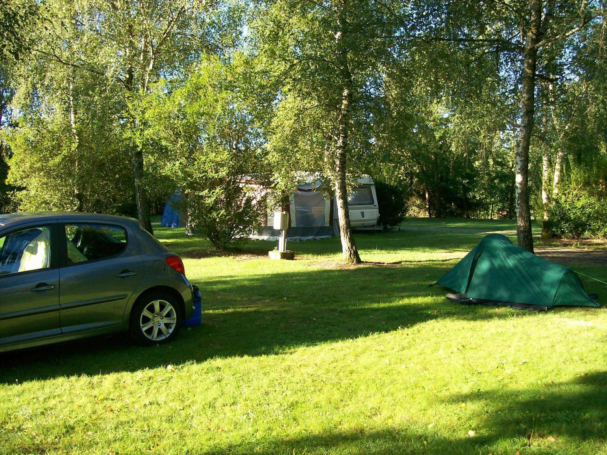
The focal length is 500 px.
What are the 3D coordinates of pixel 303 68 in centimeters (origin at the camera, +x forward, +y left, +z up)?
(1011, 0, 319)

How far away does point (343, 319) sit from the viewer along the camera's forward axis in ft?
22.4

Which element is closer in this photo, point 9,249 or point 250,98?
point 9,249

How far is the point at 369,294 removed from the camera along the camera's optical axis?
331 inches

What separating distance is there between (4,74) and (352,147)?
14.5 m

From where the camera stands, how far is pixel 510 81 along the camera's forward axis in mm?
12445

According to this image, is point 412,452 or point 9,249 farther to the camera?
point 9,249

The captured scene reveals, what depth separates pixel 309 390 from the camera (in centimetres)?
426

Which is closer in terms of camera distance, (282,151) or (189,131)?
(282,151)

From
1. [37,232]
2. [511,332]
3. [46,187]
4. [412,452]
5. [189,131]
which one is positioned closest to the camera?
[412,452]

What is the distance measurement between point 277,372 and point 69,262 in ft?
7.54

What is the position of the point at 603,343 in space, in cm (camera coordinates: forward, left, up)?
(536, -319, -124)

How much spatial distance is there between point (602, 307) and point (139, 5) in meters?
15.3

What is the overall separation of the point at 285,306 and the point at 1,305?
4.01 meters

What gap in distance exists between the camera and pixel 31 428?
3.53 meters

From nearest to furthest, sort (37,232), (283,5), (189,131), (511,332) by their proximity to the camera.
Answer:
(37,232)
(511,332)
(283,5)
(189,131)

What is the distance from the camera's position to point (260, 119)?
41.3 feet

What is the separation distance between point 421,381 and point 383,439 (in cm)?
118

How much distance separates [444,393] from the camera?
13.6 ft

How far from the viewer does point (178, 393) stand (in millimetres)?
4187

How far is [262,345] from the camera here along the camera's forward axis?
220 inches

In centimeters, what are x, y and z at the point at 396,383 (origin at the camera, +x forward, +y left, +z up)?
(437, -80, -136)

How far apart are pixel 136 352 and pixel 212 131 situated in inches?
348
